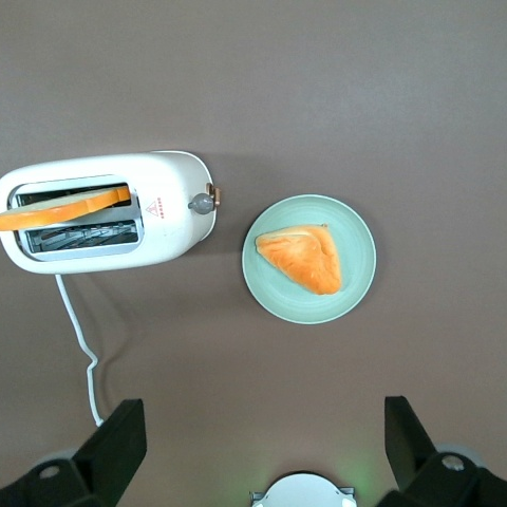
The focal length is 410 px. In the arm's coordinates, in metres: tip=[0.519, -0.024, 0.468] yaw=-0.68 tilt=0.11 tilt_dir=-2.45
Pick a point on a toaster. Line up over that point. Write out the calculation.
Toaster: pixel (164, 213)
Where the gripper would land: (295, 217)
Offset right in the picture ≈ -0.142 m
Offset up in the picture ≈ 0.029 m
Picture right, in the arm's axes = (cos(yaw), sin(yaw)) = (cos(-0.68), sin(-0.68)) = (0.778, -0.629)
Picture up, in the arm's axes = (-sin(yaw), cos(yaw)) = (0.629, 0.778)
Move = offset right * picture right + offset up * picture up = -0.142 * (0.778, -0.629) + 0.029 * (0.629, 0.778) = (-0.092, 0.112) m
New position = tip + move = (0.519, -0.024) + (-0.092, 0.112) = (0.427, 0.088) m
Distance to move = sqrt((-0.092)^2 + 0.112^2) = 0.145 m
Lined up before the move (within 0.02 m)? 0.145 >= 0.02, so no
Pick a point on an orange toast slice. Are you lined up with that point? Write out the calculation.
Orange toast slice: pixel (302, 250)
Where the gripper would land: (295, 217)
Offset right in the picture ≈ 0.011 m
Offset up in the picture ≈ -0.042 m
Picture right, in the arm's axes = (cos(yaw), sin(yaw)) = (cos(-0.68), sin(-0.68)) = (0.778, -0.629)
Picture up, in the arm's axes = (-sin(yaw), cos(yaw)) = (0.629, 0.778)
Move = offset right * picture right + offset up * picture up = 0.011 * (0.778, -0.629) + (-0.042) * (0.629, 0.778) = (-0.018, -0.040) m
New position = tip + move = (0.519, -0.024) + (-0.018, -0.040) = (0.501, -0.064) m
Distance to move = sqrt((-0.018)^2 + (-0.040)^2) = 0.044 m
Lined up (within 0.02 m)? 0.044 >= 0.02, so no
